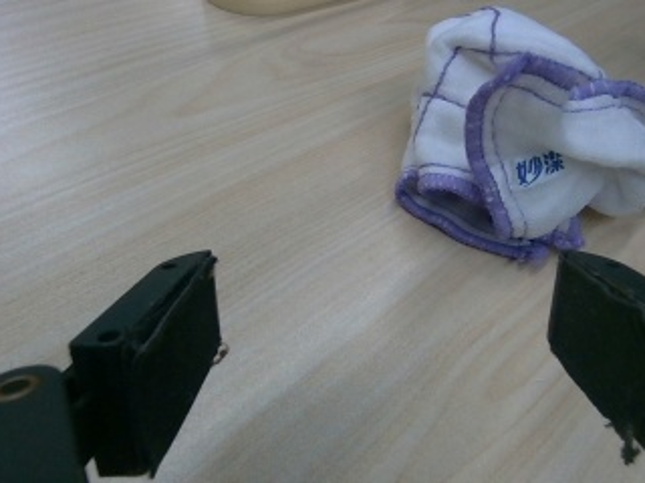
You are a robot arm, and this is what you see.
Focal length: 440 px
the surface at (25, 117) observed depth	8 in.
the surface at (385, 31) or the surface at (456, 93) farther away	The surface at (385, 31).
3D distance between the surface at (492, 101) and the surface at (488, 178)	1 in.
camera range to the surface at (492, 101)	5 in.
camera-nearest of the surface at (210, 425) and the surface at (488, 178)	The surface at (210, 425).
